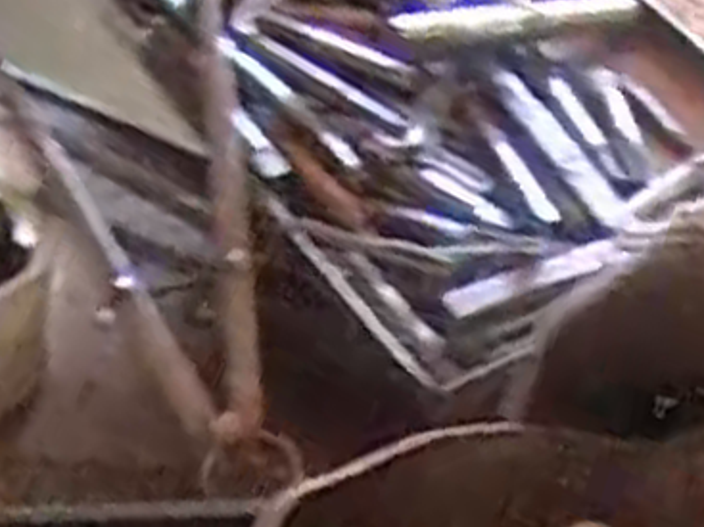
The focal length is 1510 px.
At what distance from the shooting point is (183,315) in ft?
1.497

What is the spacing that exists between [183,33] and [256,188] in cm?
7.0

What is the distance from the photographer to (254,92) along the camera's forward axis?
495 mm

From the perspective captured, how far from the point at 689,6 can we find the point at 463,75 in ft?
2.169

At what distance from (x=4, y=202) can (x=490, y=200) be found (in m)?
0.168

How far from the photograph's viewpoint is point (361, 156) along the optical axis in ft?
1.578

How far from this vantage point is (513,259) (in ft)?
1.459

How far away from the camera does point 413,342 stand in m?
0.439

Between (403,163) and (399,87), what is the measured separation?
31 mm

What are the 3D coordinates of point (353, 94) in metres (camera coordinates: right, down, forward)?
(0.001, -0.055, 0.495)

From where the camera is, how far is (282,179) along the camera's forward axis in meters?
0.474

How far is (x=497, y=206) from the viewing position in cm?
46.8

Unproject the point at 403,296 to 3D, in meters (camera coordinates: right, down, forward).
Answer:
(0.015, 0.010, 0.446)

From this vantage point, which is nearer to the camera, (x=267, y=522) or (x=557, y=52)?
(x=267, y=522)

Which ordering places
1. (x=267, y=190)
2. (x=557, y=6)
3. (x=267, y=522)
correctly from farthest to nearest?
(x=557, y=6)
(x=267, y=190)
(x=267, y=522)

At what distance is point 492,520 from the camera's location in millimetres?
396

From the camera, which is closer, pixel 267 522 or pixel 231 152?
pixel 267 522

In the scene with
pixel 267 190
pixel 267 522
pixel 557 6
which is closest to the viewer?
pixel 267 522

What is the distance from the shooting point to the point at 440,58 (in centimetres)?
49.6

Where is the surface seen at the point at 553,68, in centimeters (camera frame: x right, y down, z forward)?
(6.7, -6.5, 50.2)

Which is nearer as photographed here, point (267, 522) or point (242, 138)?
point (267, 522)

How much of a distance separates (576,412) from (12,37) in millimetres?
386
